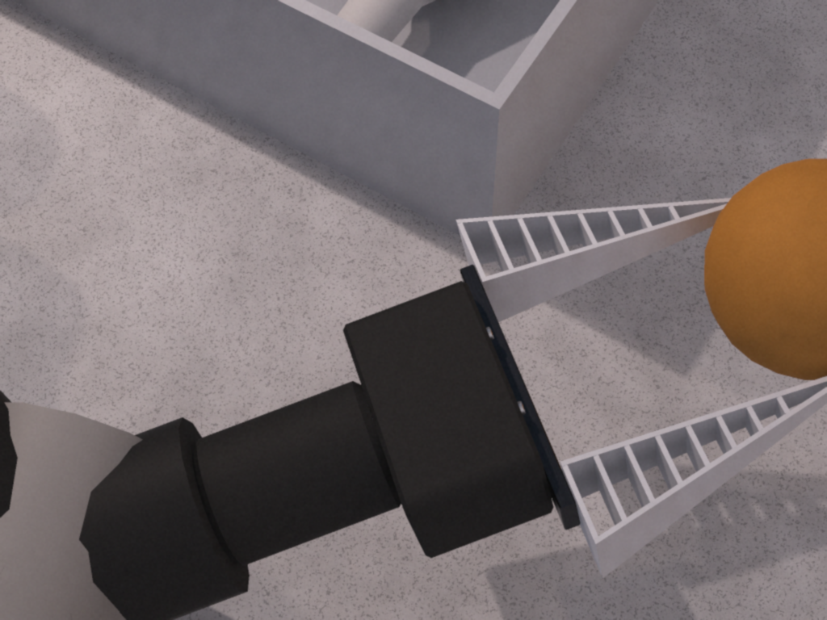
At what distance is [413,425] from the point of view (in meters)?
0.45

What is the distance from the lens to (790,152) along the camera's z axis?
654 mm

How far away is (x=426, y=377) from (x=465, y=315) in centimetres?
2.9

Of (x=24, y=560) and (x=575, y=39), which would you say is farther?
(x=575, y=39)

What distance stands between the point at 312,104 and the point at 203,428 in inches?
6.35

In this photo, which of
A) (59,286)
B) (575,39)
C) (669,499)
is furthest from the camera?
(59,286)

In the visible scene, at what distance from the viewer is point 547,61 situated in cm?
55.5

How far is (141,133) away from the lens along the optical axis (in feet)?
2.19

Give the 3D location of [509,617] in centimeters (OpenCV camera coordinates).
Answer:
(4.1, 13.3, 55.2)

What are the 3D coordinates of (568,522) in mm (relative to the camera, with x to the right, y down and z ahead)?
(54, 74, 448)

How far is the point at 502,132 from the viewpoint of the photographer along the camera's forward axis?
0.55m

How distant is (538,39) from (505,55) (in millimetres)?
143

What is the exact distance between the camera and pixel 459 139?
56.1cm

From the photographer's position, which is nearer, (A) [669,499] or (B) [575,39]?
(A) [669,499]

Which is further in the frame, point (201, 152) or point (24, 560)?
point (201, 152)

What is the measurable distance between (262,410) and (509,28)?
25.0cm

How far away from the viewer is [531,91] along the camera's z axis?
55.6 cm

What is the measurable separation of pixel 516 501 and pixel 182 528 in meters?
0.12

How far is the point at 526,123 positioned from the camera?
0.57 m

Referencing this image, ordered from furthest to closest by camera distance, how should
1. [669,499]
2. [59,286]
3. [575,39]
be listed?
1. [59,286]
2. [575,39]
3. [669,499]

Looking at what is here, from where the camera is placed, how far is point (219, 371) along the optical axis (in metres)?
0.61

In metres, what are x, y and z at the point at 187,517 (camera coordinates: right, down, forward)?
(-0.078, 0.072, 0.442)

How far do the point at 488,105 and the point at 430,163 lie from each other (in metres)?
0.07
